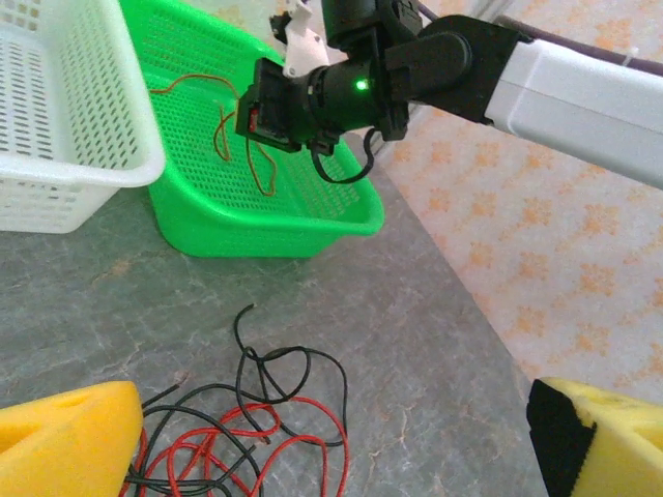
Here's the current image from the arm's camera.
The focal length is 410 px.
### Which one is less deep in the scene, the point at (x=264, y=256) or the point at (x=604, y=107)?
point at (x=604, y=107)

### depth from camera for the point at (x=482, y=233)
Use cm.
75.8

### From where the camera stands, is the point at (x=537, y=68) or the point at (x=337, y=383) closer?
point at (x=537, y=68)

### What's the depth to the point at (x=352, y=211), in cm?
49.2

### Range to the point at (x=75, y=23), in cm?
42.0

